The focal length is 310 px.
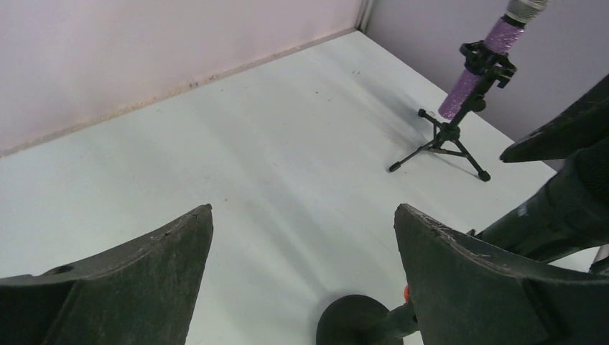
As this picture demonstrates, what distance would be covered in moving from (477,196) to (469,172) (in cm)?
5.3

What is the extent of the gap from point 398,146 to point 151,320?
1.864 ft

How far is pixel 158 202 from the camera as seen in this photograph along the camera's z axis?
1.484ft

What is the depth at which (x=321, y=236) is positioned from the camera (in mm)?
464

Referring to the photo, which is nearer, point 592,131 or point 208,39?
point 592,131

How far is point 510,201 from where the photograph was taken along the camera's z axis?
569 millimetres

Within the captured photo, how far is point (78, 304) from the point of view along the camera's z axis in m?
0.062

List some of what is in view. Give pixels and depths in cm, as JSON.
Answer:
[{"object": "black round-based stand", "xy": [350, 324], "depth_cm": 38.9}, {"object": "black tripod", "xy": [447, 139], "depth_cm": 56.2}]

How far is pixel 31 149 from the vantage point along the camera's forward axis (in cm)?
46.9

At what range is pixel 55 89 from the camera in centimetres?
46.1

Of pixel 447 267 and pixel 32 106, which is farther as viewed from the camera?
pixel 32 106

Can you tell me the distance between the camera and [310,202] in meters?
0.496

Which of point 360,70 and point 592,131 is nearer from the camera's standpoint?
point 592,131

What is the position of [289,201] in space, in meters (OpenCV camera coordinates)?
(-0.028, 0.045, 0.491)

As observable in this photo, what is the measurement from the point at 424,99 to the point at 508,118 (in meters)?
0.211

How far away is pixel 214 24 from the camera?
1.868 feet

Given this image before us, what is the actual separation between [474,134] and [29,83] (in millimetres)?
793

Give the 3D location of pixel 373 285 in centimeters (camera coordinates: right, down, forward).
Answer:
(9.4, 15.8, 43.3)
